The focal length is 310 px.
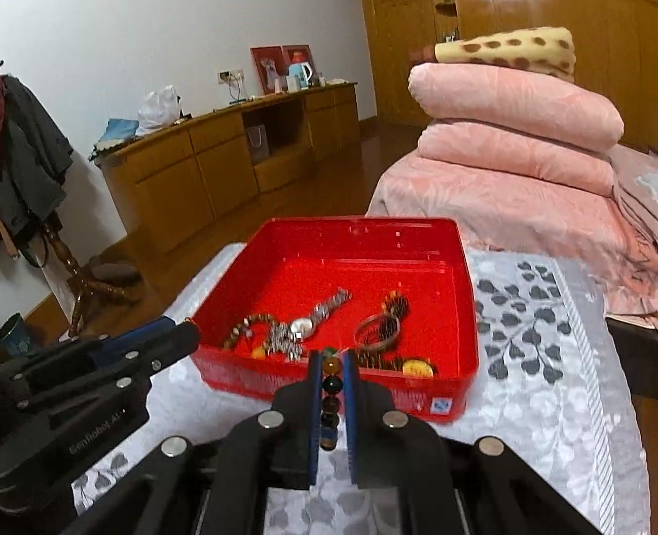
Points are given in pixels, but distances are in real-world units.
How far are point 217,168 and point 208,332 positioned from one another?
1573 mm

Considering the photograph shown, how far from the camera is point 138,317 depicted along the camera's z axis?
1.216 m

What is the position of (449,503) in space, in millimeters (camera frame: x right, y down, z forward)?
(25, 49, 48)

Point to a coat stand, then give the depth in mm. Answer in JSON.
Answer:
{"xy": [75, 281], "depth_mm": 1181}

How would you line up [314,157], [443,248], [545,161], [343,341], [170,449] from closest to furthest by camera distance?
[170,449], [343,341], [443,248], [545,161], [314,157]

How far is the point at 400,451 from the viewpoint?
68 mm

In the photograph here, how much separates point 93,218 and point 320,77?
1990mm

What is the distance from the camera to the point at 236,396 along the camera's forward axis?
0.271 m

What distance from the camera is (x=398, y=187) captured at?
779 mm

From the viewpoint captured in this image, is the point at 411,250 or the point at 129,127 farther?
the point at 129,127

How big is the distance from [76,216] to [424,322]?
1.901 metres

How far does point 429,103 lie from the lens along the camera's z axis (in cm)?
79.9

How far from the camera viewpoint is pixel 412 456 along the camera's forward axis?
0.210 ft

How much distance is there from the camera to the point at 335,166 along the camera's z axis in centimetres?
234.1

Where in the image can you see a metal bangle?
[377, 332]

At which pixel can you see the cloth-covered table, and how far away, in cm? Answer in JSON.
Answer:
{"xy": [559, 358], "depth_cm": 23.8}

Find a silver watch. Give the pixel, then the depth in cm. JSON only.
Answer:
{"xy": [303, 325], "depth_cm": 32.5}

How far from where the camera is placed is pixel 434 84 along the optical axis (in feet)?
2.433

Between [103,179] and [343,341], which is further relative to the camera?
[103,179]

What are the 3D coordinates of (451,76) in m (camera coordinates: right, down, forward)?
(0.339, -0.541, 0.707)

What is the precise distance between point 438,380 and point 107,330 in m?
1.491

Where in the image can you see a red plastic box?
(463,307)

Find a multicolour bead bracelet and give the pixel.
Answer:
(331,398)
